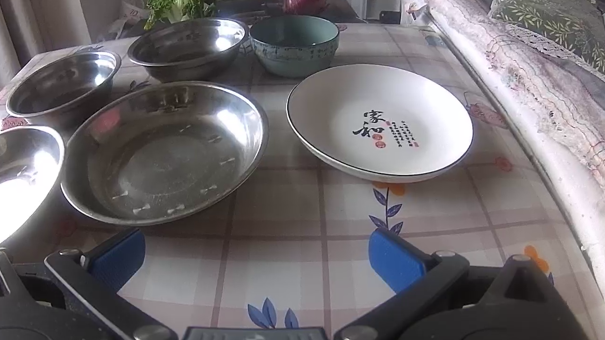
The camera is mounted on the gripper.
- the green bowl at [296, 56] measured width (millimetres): 102
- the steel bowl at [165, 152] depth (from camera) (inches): 13.5
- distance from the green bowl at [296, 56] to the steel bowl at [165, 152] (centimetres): 18.2
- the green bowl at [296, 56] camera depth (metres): 0.394
